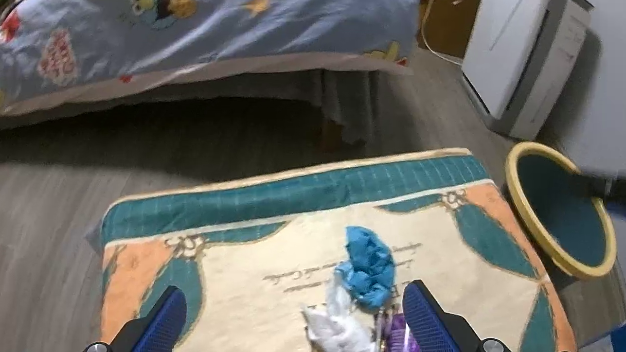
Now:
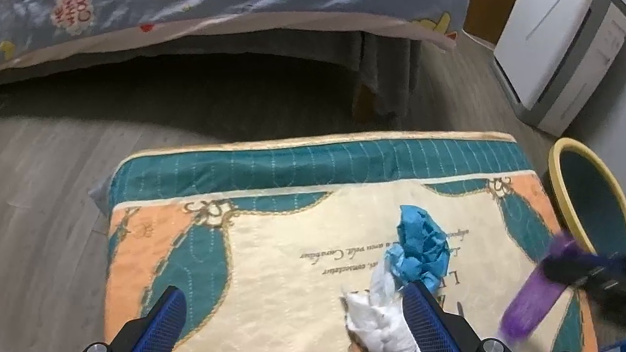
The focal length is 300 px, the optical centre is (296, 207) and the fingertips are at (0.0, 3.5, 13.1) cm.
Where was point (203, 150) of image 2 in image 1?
[177, 193]
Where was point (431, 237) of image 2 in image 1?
[376, 252]
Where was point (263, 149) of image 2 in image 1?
[229, 188]
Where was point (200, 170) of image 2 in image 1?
[175, 210]
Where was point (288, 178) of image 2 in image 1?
[250, 212]
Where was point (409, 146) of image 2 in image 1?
[360, 172]
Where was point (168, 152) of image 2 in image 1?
[148, 196]
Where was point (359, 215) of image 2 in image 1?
[315, 239]
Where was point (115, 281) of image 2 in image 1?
[108, 308]
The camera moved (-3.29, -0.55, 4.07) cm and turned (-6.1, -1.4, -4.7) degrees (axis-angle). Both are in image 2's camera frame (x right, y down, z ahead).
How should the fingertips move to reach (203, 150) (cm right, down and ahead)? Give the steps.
Match in image 1: (177, 193)
Lens distortion: too large to triangulate
Depth: about 28.9 cm
Right of the camera: about -9.3 cm
Down from the camera: about -5.7 cm
Offset = (right, down, depth) - fingertips = (-9.3, -5.7, 28.9) - (0.0, 3.5, 13.1) = (-9.3, -9.2, 15.8) cm
Between the fingers? no
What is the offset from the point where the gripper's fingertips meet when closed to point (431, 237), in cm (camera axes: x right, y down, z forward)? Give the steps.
Match in image 1: (376, 252)
Lens distortion: too large to triangulate
Depth: about 22.3 cm
Right of the camera: about 10.9 cm
Down from the camera: about 2.4 cm
Offset = (right, down, depth) - fingertips = (10.9, 2.4, 22.3) - (0.0, 3.5, 13.1) = (10.9, -1.1, 9.2) cm
Between the fingers? no
